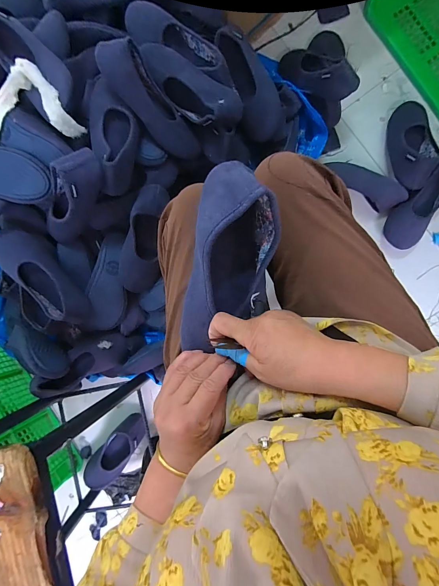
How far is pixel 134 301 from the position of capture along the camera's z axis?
2.518 feet

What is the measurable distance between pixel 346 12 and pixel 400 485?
113.9cm

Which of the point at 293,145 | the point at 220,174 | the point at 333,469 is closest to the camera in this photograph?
the point at 333,469

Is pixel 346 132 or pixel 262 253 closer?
pixel 262 253

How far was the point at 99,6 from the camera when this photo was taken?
2.416 ft

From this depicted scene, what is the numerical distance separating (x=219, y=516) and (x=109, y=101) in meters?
0.71

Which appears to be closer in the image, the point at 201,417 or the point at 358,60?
the point at 201,417

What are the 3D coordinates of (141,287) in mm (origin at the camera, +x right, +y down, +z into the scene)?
(-207, -13, 752)

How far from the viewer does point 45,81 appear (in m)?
0.54

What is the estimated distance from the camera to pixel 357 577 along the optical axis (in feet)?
0.43

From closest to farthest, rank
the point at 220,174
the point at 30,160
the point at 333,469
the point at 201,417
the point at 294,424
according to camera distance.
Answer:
the point at 333,469 < the point at 294,424 < the point at 201,417 < the point at 220,174 < the point at 30,160

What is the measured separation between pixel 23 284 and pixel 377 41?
44.51 inches

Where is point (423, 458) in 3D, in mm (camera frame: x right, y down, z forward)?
(122, 99, 167)

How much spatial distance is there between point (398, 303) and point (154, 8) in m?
0.75

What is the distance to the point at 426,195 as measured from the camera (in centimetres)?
74.3

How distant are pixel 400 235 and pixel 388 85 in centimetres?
44.8

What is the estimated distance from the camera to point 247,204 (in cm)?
27.8

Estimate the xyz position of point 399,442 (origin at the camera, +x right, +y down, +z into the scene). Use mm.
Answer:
(117, 97, 182)

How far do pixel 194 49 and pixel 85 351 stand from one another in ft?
2.53

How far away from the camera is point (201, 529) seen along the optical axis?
169 millimetres

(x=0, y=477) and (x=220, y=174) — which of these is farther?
(x=0, y=477)

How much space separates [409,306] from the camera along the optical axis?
34.4cm

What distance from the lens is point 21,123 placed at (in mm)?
592
